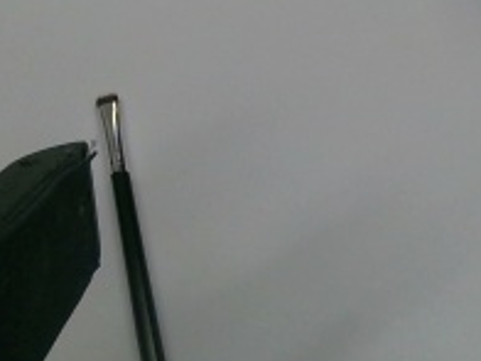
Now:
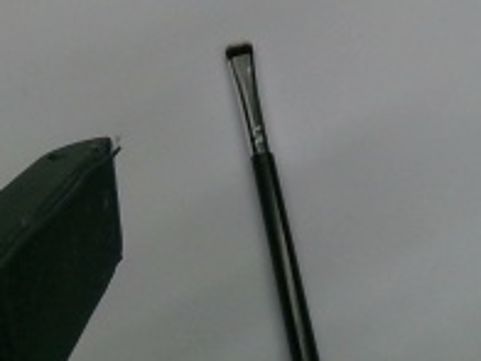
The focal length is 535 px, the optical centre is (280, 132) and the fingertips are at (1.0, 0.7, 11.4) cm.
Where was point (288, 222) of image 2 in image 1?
[139, 227]
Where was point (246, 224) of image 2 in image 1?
[104, 229]
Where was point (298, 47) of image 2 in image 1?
[157, 94]
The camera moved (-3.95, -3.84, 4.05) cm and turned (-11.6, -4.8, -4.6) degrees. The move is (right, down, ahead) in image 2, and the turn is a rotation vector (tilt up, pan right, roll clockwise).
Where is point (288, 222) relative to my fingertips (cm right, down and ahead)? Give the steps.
Same point in image 1: (139, 227)
Lens distortion: small
With the camera's turn undone = (139, 227) rotated by (11.6, 4.8, 4.6) degrees = (185, 108)
Shift in y = 108 − 222 = -114 px
Pixels from centre = 108 − 132 = -24 px
Depth = (focal length × move down − pixels from centre × move ahead) ÷ shift = (535 × (-3.84) − (-24) × 4.05) ÷ (-114) = (-2054.4 − (-97.2)) ÷ (-114) = -1957.2 ÷ (-114) = 17.2 cm
Right of the camera = (x − centre x) × depth ÷ focal length = (288 − 280) × 17.2 ÷ 535 = 0.3 cm
Down from the camera = (y − centre y) × depth ÷ focal length = (222 − 132) × 17.2 ÷ 535 = 2.9 cm
From the fingertips = (right, down, depth) − fingertips = (0.3, 2.9, 17.2) − (1.0, 0.7, 11.4) = (-0.7, 2.2, 5.8) cm
Between the fingers? no
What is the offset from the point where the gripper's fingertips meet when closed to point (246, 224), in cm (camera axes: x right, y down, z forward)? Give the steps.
Same point in image 1: (104, 229)
Lens distortion: small
With the camera's turn undone = (104, 229) rotated by (11.6, 4.8, 4.6) degrees = (152, 107)
Shift in y = 107 − 224 = -117 px
Pixels from centre = 107 − 132 = -25 px
Depth = (focal length × move down − pixels from centre × move ahead) ÷ shift = (535 × (-3.84) − (-25) × 4.05) ÷ (-117) = (-2054.4 − (-101.25)) ÷ (-117) = -1953.15 ÷ (-117) = 16.7 cm
Right of the camera = (x − centre x) × depth ÷ focal length = (246 − 280) × 16.7 ÷ 535 = -1.1 cm
Down from the camera = (y − centre y) × depth ÷ focal length = (224 − 132) × 16.7 ÷ 535 = 2.9 cm
From the fingertips = (right, down, depth) − fingertips = (-1.1, 2.9, 16.7) − (1.0, 0.7, 11.4) = (-2.1, 2.2, 5.3) cm
Between the fingers? no
